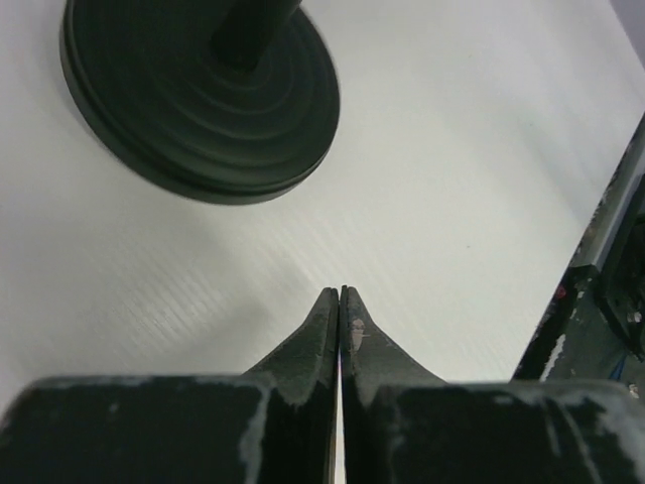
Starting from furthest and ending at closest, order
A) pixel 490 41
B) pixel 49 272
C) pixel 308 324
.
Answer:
pixel 490 41 > pixel 49 272 > pixel 308 324

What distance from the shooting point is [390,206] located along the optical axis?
0.227m

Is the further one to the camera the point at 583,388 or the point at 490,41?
the point at 490,41

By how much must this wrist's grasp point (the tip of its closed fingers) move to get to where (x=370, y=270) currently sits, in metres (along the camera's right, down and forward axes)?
(0.017, -0.005, 0.061)

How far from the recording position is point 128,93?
0.155m

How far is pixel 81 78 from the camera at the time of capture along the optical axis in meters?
0.153

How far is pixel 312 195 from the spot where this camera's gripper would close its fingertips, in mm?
69

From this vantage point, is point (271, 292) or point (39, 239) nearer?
point (39, 239)

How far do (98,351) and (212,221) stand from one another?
0.200 ft

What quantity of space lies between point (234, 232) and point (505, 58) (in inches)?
10.36

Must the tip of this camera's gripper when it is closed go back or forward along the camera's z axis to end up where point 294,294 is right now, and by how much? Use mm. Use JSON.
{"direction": "forward", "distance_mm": 38}

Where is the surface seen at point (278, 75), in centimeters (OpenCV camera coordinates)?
(-1.9, -7.2, 18.8)

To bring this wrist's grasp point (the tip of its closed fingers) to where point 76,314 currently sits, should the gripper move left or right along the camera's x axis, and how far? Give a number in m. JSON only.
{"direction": "left", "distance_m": 0.086}

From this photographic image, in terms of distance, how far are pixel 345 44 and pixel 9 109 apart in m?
0.159

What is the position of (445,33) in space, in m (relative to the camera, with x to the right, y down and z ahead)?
(0.084, -0.141, 0.289)

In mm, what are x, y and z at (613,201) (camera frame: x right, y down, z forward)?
(259, -36, 371)

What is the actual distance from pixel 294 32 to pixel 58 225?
0.128m

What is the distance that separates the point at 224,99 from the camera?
0.563 feet

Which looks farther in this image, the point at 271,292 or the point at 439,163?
the point at 439,163

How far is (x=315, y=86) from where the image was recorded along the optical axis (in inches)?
7.86

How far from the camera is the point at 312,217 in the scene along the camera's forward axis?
0.201 metres

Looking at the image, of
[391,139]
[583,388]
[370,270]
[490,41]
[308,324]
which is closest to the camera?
[583,388]

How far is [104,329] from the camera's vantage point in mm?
148

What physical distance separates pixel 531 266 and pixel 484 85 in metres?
0.130

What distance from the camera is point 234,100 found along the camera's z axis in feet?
0.570

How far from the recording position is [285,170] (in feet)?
0.602

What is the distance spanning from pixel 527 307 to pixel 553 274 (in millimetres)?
43
